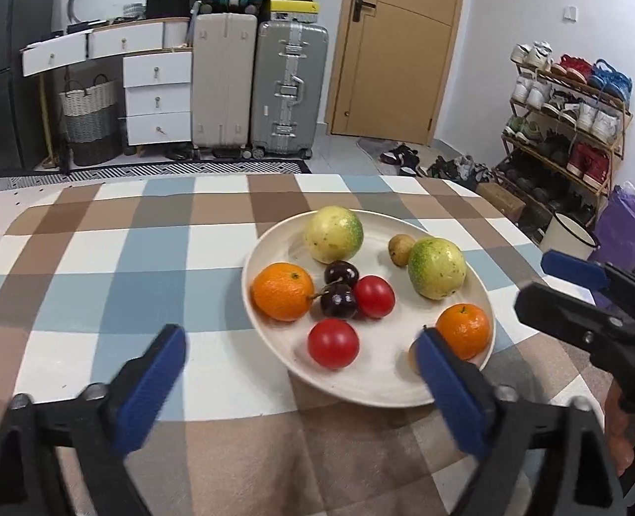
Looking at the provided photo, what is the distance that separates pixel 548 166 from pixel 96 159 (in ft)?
7.856

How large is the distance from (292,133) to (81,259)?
1390mm

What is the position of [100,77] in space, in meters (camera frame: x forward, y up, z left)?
(1.274, 1.095, 1.321)

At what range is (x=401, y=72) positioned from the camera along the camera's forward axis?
1808mm

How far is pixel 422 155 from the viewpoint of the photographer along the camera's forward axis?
77.38 inches

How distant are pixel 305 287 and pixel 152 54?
1.439m

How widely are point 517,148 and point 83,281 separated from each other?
190.4 cm

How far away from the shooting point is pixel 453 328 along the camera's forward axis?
0.618ft

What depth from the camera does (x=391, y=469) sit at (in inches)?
5.51

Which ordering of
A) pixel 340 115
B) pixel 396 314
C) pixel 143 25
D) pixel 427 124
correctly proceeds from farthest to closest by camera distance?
pixel 427 124 → pixel 340 115 → pixel 143 25 → pixel 396 314

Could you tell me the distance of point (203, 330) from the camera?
0.639 ft

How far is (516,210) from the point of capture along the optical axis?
3.954ft

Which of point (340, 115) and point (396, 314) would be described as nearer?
point (396, 314)

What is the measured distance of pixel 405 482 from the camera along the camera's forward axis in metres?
0.133

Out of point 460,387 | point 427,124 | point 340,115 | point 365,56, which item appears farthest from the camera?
point 427,124

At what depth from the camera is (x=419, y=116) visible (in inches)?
81.54

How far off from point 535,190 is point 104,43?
216.3 centimetres

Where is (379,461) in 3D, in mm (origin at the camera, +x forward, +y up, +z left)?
(144, -116, -37)

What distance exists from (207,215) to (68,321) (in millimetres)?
175

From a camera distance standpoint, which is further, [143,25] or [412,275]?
[143,25]

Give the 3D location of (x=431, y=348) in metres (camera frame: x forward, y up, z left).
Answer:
(0.095, -0.031, -0.038)

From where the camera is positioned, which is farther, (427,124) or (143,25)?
(427,124)

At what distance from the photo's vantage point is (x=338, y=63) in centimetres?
169.0
